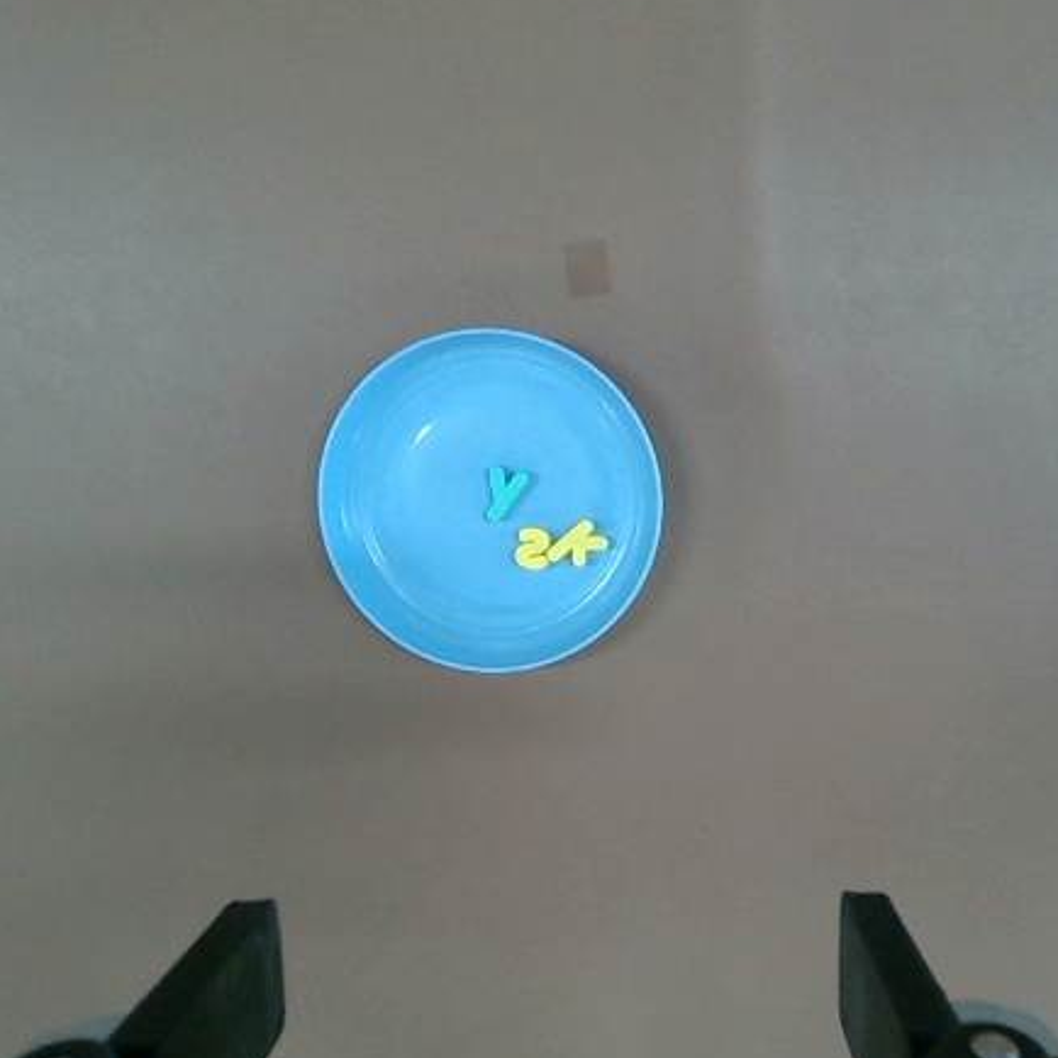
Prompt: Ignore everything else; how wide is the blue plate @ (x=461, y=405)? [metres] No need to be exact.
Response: 0.20 metres.

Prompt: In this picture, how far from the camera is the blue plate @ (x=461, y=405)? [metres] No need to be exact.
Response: 0.55 metres.

